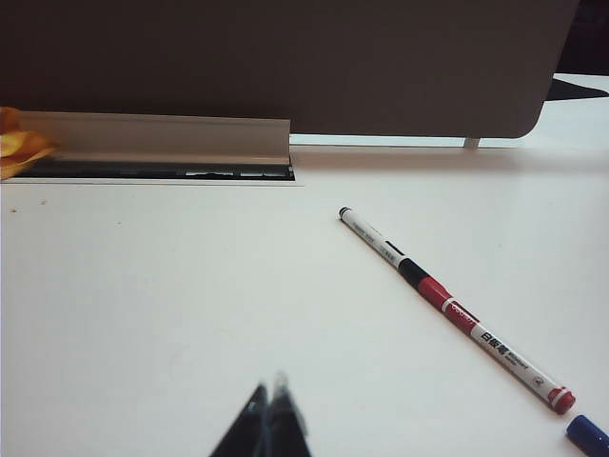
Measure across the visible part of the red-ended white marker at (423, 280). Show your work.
Actual span: about 28.7 cm
Opposite edges: (340, 209), (569, 407)
Span in pixels = sqrt((569 - 340)^2 + (407 - 209)^2) = 303 px
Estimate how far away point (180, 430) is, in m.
0.264
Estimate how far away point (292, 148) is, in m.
0.700
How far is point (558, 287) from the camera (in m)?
0.417
